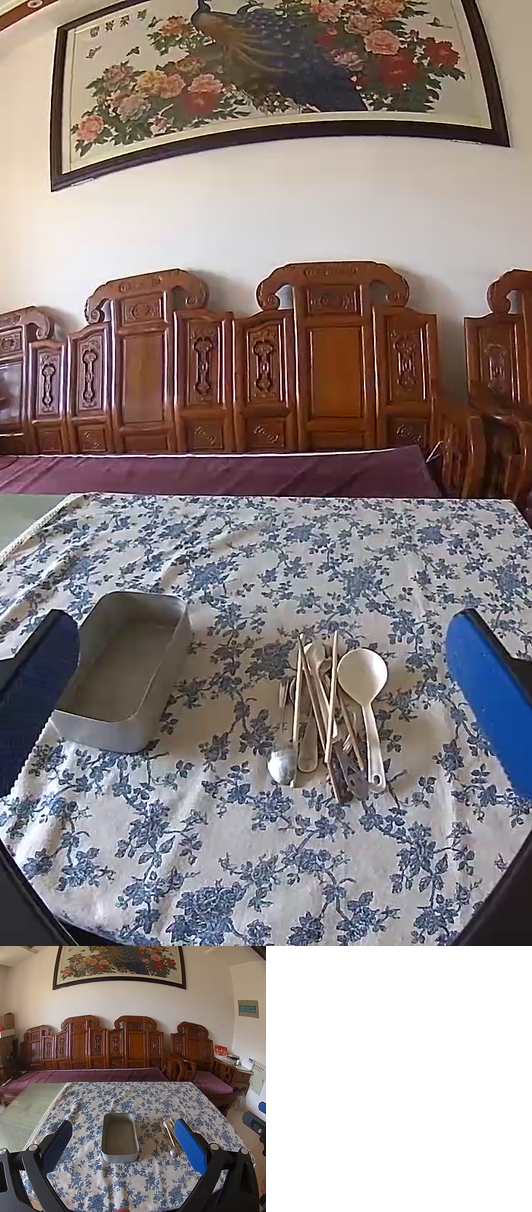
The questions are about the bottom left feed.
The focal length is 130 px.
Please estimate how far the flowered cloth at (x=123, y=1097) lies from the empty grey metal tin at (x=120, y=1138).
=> 303 millimeters
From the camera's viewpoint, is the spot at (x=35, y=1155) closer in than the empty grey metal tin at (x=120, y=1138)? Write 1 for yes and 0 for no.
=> 1
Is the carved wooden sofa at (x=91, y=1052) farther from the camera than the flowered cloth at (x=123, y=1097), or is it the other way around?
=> the carved wooden sofa
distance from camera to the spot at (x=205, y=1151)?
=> 63 millimeters
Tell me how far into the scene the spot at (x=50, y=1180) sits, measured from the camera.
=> 235 millimeters
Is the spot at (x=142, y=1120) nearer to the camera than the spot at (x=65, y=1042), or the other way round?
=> the spot at (x=142, y=1120)
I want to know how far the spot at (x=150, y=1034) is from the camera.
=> 1481 millimeters
